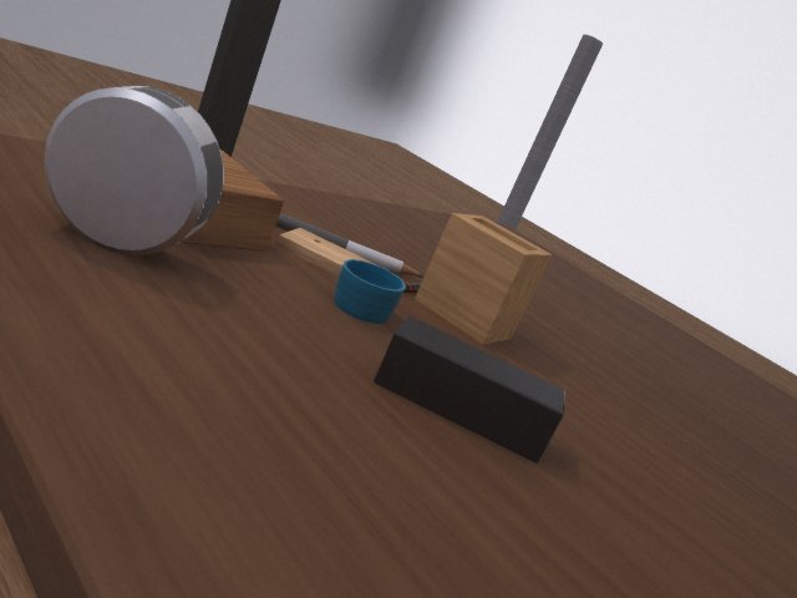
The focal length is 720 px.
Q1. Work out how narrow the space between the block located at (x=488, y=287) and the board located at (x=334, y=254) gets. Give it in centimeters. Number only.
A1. 3.6

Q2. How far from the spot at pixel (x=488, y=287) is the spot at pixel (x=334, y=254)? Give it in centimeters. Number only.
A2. 10.8

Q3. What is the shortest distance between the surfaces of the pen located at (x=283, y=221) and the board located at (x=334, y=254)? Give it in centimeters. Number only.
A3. 0.5

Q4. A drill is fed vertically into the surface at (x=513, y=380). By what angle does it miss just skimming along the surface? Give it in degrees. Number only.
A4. 90

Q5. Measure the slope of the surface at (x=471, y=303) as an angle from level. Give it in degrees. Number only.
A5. 90

